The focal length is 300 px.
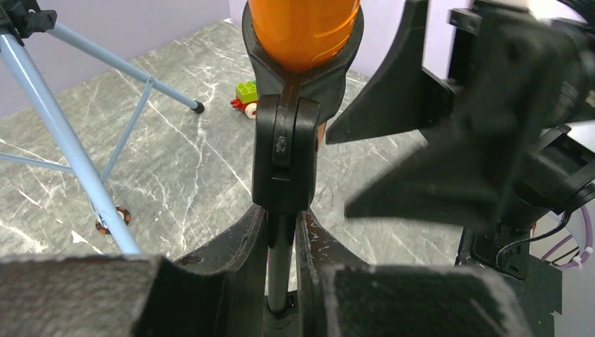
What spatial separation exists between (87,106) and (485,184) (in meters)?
0.606

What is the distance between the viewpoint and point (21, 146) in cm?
45.0

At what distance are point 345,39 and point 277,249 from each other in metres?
0.082

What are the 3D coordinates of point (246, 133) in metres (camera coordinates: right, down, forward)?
(-0.086, -0.063, 0.522)

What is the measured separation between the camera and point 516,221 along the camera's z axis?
1.359 feet

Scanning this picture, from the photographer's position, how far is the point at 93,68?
1.906 ft

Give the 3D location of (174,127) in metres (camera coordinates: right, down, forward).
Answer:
(-0.208, -0.073, 0.513)

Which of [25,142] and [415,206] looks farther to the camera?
[25,142]

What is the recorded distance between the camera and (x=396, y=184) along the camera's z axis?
162mm

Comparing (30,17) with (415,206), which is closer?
(415,206)

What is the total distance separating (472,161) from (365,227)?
0.925 feet

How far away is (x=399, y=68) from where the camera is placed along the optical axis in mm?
222

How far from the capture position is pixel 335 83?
10.6 centimetres

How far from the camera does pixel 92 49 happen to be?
304mm

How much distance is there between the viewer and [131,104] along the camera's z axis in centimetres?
54.0

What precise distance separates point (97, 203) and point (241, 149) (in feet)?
0.871

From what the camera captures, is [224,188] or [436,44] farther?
[436,44]

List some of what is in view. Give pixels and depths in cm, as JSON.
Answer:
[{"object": "tripod legs", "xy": [67, 133], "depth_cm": 23.5}, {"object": "clip", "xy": [284, 158], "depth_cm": 9.2}]
